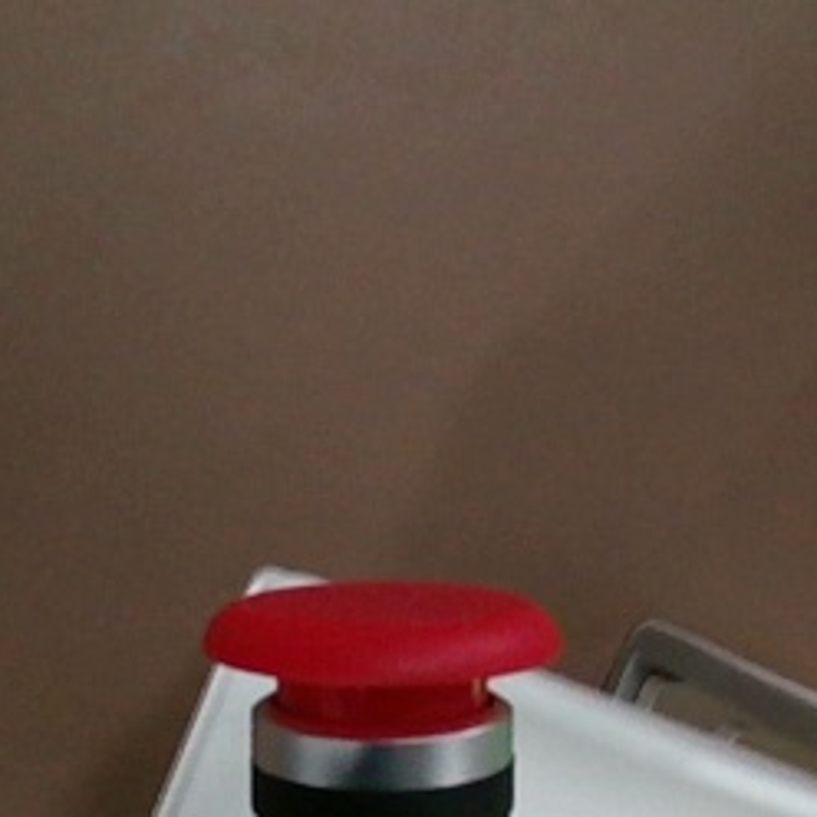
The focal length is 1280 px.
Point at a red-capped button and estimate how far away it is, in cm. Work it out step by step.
Position in the image: (377, 660)
Edge pixels: (215, 660), (551, 660)
Apparent size = 551 - 215 = 336 px
Physical size ≈ 3.4 cm
Distance from the camera = focal length · physical size / apparent size = 1280 · 3.4 / 336 = 13.0 cm
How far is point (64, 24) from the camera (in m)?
0.375
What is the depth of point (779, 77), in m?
0.422
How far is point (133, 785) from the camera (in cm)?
42.3
